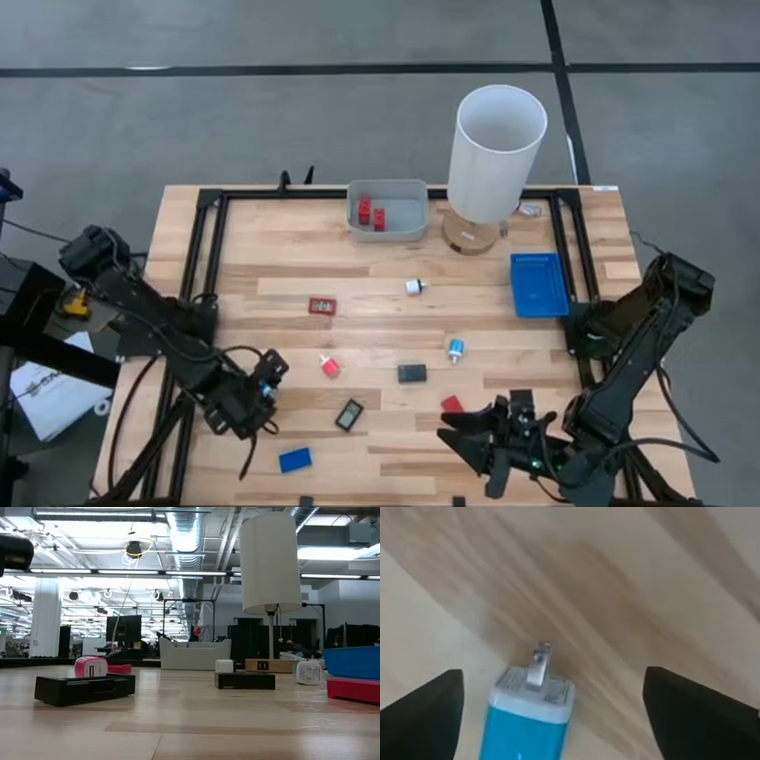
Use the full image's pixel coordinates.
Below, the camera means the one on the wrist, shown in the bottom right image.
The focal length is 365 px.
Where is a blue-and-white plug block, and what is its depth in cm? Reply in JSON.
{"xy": [525, 730], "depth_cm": 15.2}
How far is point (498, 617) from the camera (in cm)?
17.7
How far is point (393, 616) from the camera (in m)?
0.18
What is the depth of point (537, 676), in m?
0.16
